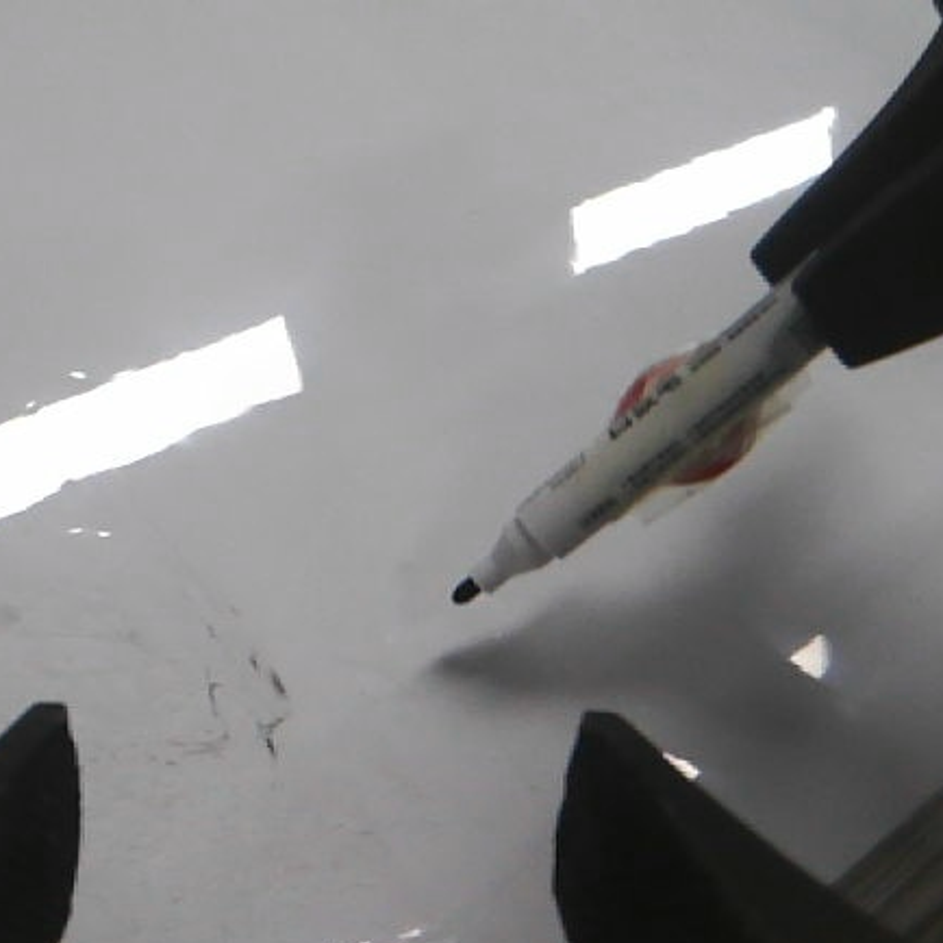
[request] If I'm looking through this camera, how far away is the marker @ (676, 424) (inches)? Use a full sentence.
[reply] From where the picture was taken, the marker @ (676, 424) is about 8.6 inches away.
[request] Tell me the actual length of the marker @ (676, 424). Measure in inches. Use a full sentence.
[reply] The object referred to as the marker @ (676, 424) is roughly 4.0 inches long.
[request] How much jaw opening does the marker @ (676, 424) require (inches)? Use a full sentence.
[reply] The span of the marker @ (676, 424) from edge to edge is 0.6 inches.
